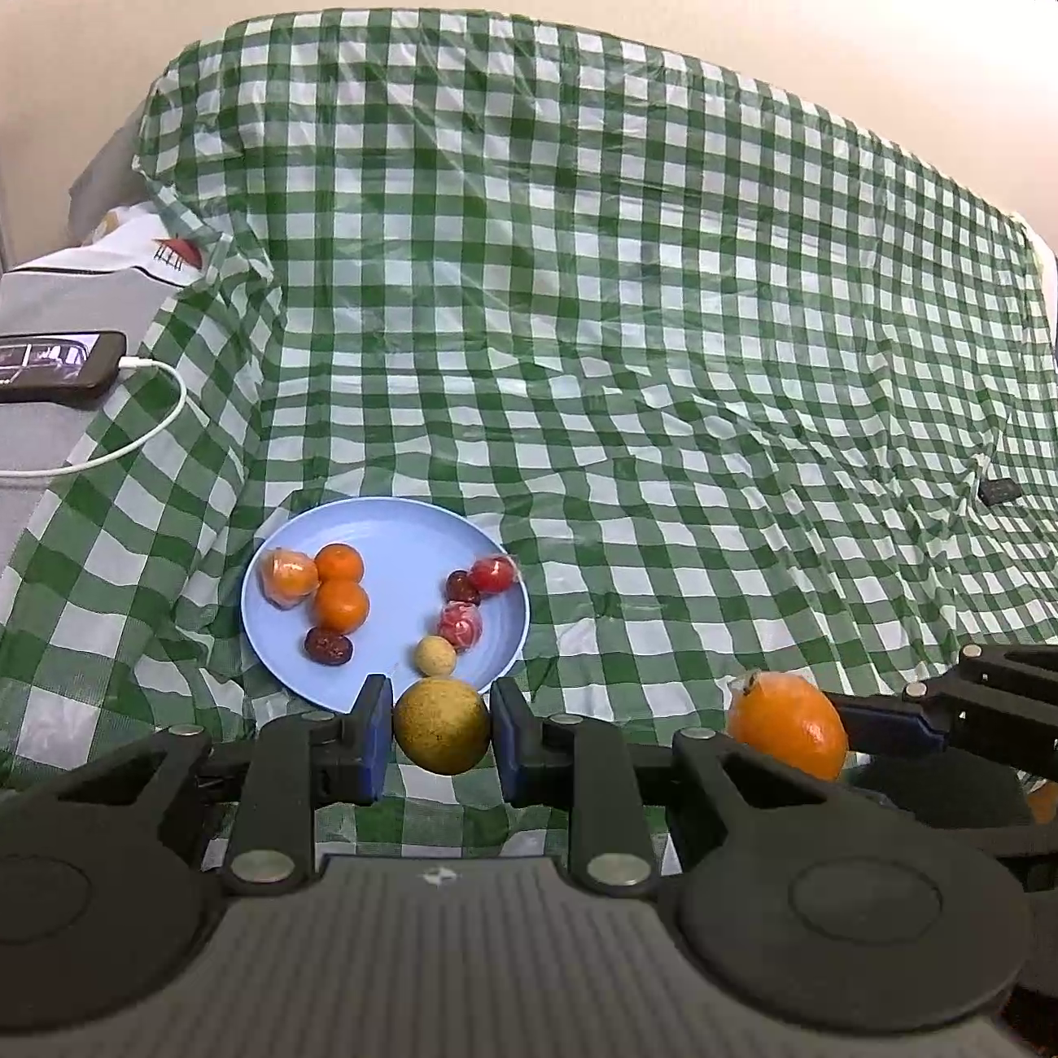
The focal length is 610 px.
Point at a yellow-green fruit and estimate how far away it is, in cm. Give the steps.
Pixel: (442, 718)
Edges: (441, 677), (441, 774)
Apparent size = 774 − 677 = 97 px
Physical size ≈ 2.2 cm
Distance = focal length × physical size ÷ apparent size = 610 × 2.2 ÷ 97 = 13.8 cm
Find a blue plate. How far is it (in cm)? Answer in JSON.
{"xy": [410, 545], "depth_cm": 47.8}
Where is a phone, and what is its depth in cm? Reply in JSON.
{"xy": [7, 369], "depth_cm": 31.7}
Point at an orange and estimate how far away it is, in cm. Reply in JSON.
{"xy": [780, 714], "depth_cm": 14.5}
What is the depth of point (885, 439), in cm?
69.0
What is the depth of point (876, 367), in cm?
73.2
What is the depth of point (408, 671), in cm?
40.0
